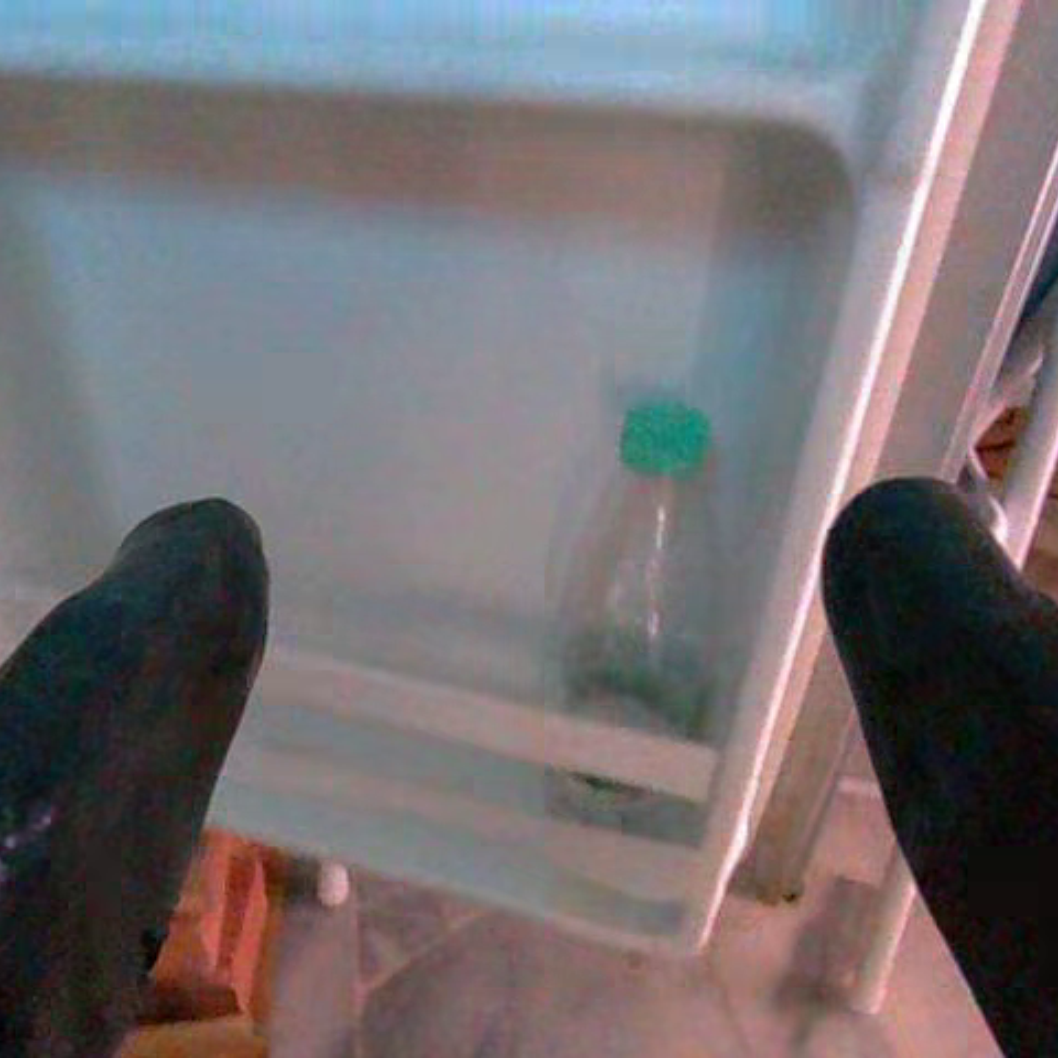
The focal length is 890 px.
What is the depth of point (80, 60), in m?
0.250
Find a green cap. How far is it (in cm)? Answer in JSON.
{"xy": [662, 430], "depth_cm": 30.0}
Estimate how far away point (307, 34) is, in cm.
23.1
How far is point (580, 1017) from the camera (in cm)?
67.8
